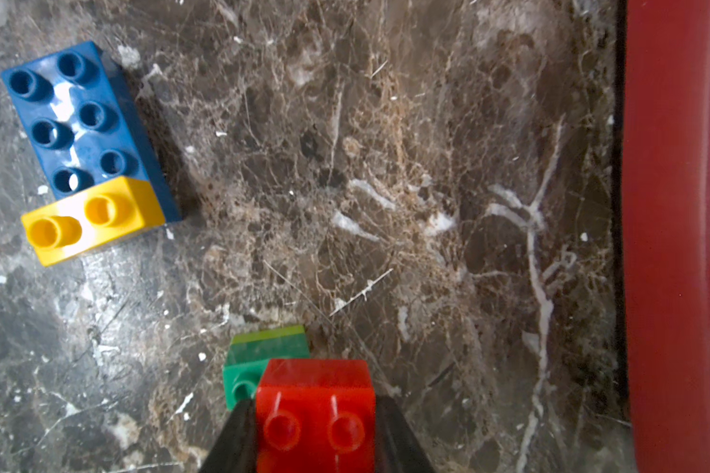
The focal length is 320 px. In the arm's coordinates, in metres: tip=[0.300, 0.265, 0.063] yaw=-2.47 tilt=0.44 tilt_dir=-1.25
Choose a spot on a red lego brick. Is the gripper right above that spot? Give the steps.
Red lego brick: pixel (315, 395)
Where the gripper would land: (318, 415)
Error right in the image ≈ -0.002 m
Error up in the image ≈ 0.012 m
Image right, in the arm's axes = (cos(yaw), sin(yaw)) = (cos(-2.47), sin(-2.47)) = (-0.783, -0.622)
Image up, in the arm's axes = (-sin(yaw), cos(yaw)) = (0.622, -0.783)
Move = error right × image right + error up × image up = -0.002 × (-0.783, -0.622) + 0.012 × (0.622, -0.783) = (0.009, -0.008) m
New position = tip + move = (0.300, 0.265) + (0.009, -0.008) = (0.309, 0.257) m
Length of the move = √(0.009² + (-0.008)²) = 0.012 m
Lined up (within 0.02 m)? 0.012 < 0.02, so yes
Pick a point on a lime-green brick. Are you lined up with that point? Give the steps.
Lime-green brick: pixel (255, 348)
Where the gripper would land: (318, 415)
Error right in the image ≈ -0.019 m
Error up in the image ≈ 0.006 m
Image right, in the arm's axes = (cos(yaw), sin(yaw)) = (cos(-2.47), sin(-2.47)) = (-0.783, -0.622)
Image up, in the arm's axes = (-sin(yaw), cos(yaw)) = (0.622, -0.783)
Move = error right × image right + error up × image up = -0.019 × (-0.783, -0.622) + 0.006 × (0.622, -0.783) = (0.019, 0.007) m
New position = tip + move = (0.300, 0.265) + (0.019, 0.007) = (0.319, 0.272) m
Length of the move = √(0.019² + 0.007²) = 0.02025 m
Lined up (within 0.02 m)? 0.02025 ≥ 0.02, so no
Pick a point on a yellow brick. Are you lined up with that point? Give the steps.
Yellow brick: pixel (115, 208)
Where the gripper would land: (318, 415)
Error right in the image ≈ -0.058 m
Error up in the image ≈ 0.056 m
Image right, in the arm's axes = (cos(yaw), sin(yaw)) = (cos(-2.47), sin(-2.47)) = (-0.783, -0.622)
Image up, in the arm's axes = (-sin(yaw), cos(yaw)) = (0.622, -0.783)
Move = error right × image right + error up × image up = -0.058 × (-0.783, -0.622) + 0.056 × (0.622, -0.783) = (0.080, -0.008) m
New position = tip + move = (0.300, 0.265) + (0.080, -0.008) = (0.380, 0.257) m
Length of the move = √(0.080² + (-0.008)²) = 0.080 m
Lined up (within 0.02 m)? 0.080 ≥ 0.02, so no
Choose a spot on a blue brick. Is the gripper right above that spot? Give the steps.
Blue brick: pixel (67, 89)
Where the gripper would land: (318, 415)
Error right in the image ≈ -0.083 m
Error up in the image ≈ 0.095 m
Image right, in the arm's axes = (cos(yaw), sin(yaw)) = (cos(-2.47), sin(-2.47)) = (-0.783, -0.622)
Image up, in the arm's axes = (-sin(yaw), cos(yaw)) = (0.622, -0.783)
Move = error right × image right + error up × image up = -0.083 × (-0.783, -0.622) + 0.095 × (0.622, -0.783) = (0.124, -0.023) m
New position = tip + move = (0.300, 0.265) + (0.124, -0.023) = (0.424, 0.242) m
Length of the move = √(0.124² + (-0.023)²) = 0.126 m
Lined up (within 0.02 m)? 0.126 ≥ 0.02, so no
